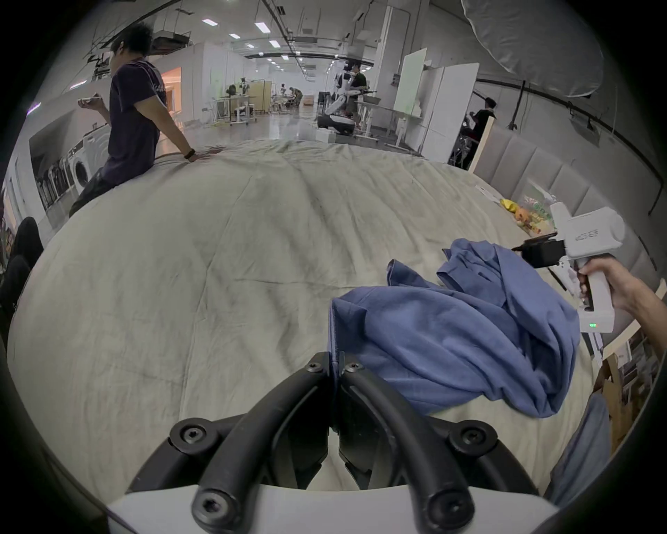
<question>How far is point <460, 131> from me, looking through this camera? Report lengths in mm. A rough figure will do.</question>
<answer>1790 millimetres.</answer>
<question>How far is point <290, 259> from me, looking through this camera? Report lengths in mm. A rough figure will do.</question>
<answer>248 millimetres.</answer>
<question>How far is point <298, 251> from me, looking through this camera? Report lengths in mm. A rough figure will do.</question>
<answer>260 millimetres.</answer>
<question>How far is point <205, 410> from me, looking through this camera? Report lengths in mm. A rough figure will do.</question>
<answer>117 millimetres.</answer>
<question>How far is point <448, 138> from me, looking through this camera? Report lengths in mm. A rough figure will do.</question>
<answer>2034 millimetres.</answer>
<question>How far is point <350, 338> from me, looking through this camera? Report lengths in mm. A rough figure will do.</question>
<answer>180 millimetres.</answer>
